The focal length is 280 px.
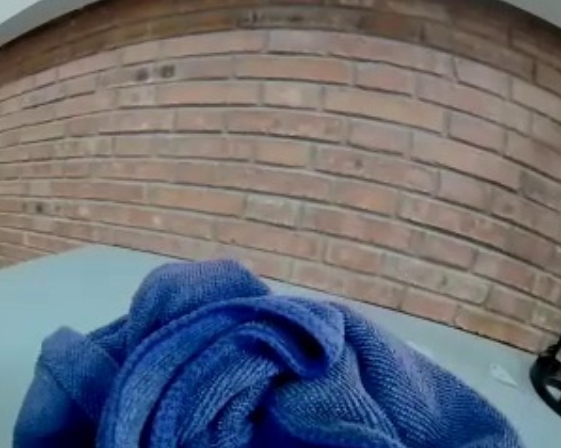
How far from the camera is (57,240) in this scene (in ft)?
2.421

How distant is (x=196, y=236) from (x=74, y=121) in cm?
51.4

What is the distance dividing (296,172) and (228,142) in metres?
0.160

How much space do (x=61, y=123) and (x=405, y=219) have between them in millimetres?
933

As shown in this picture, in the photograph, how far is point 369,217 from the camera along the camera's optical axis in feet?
1.948

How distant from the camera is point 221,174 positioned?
2.100 feet

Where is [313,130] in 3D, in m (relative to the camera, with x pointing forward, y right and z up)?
(0.604, 0.068, 0.186)

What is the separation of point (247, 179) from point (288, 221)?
125mm

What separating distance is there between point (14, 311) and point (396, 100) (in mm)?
755

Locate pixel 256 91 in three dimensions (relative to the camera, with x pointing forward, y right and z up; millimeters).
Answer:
(618, -40, 282)

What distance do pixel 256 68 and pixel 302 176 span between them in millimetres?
249

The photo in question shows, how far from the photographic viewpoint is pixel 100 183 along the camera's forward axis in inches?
27.48

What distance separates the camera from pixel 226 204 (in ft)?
2.103

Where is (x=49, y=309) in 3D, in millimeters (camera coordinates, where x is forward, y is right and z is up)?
(308, -327, -105)

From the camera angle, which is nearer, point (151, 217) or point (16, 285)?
point (16, 285)

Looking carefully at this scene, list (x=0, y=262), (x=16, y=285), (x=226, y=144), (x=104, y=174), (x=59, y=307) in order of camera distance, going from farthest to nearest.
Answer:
(x=0, y=262)
(x=104, y=174)
(x=226, y=144)
(x=16, y=285)
(x=59, y=307)

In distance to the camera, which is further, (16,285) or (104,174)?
(104,174)

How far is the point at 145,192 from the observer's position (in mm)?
675

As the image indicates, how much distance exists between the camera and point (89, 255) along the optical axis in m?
0.590

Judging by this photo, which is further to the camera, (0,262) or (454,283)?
(0,262)

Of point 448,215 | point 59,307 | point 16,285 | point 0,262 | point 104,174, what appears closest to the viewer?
point 59,307

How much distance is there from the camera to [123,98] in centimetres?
67.3

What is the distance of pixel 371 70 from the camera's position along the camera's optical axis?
0.579 metres
